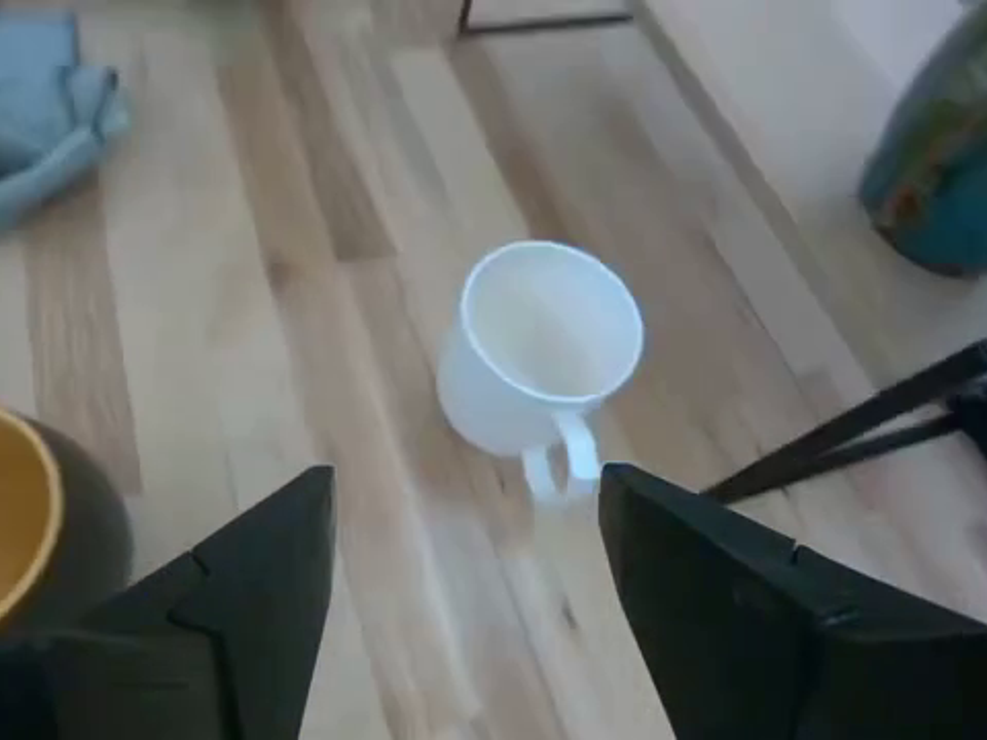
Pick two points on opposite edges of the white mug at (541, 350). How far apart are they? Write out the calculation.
Real size ≈ 11.0 cm
Edge pixels: (508, 454), (575, 249)
Apparent size = √((575 − 508)² + (454 − 249)²) = 216 px
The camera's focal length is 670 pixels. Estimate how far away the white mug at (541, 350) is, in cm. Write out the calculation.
Distance = focal length × real size / apparent size = 670 × 11.0 / 216 = 34.1 cm
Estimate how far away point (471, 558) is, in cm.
34.9
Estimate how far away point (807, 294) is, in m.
0.464
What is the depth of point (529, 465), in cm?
34.4
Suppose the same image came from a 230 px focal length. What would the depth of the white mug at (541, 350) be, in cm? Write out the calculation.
Distance = focal length × real size / apparent size = 230 × 11.0 / 216 = 11.7 cm
